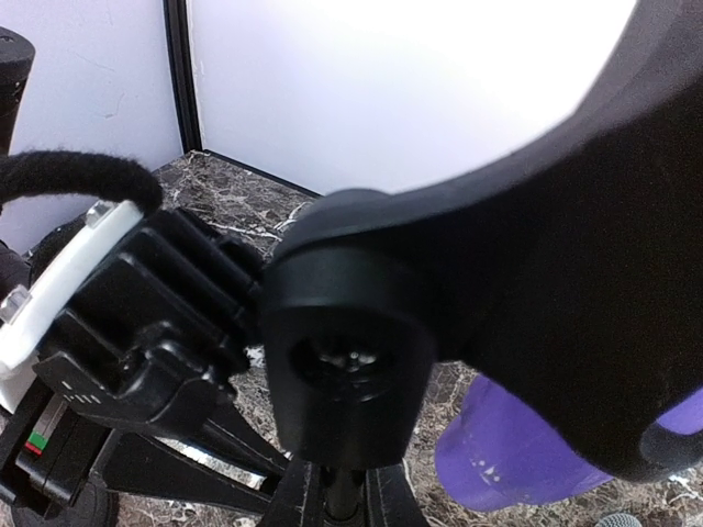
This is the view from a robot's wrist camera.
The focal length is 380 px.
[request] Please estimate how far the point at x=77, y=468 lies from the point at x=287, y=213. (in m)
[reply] 0.451 meters
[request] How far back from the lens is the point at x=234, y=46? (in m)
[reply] 0.499 meters
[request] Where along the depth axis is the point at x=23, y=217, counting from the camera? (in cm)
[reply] 43.4 centimeters
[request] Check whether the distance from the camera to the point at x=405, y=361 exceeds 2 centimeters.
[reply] yes
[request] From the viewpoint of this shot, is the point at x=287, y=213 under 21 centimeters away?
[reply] no
